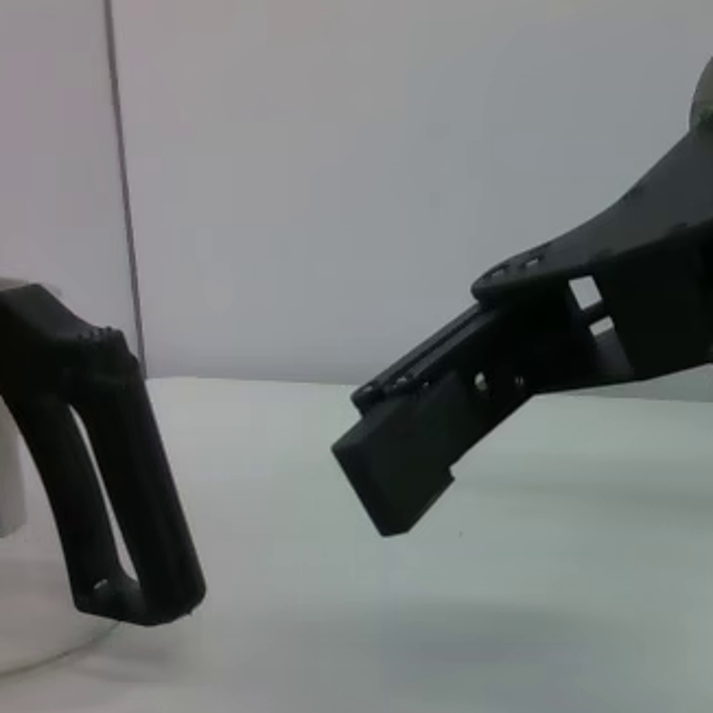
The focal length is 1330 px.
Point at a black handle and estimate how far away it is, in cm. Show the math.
Pixel: (49, 359)
Endpoints: (30, 286), (161, 624)
Apparent span = √((161 − 30)² + (624 − 286)²) = 362 px
Real span ≈ 11.0 cm
Distance = focal length × real span / apparent span = 1330 × 11.0 / 362 = 40.4 cm
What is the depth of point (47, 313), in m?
0.40
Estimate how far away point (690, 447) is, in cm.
68.5
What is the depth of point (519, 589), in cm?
50.1
